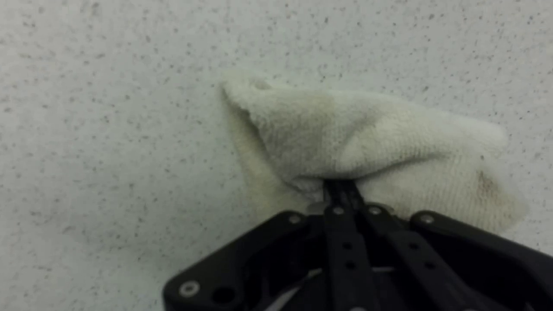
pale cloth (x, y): (389, 134)
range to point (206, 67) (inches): 5.8
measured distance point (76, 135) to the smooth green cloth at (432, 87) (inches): not visible
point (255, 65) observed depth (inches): 5.9
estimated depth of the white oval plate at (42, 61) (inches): not visible
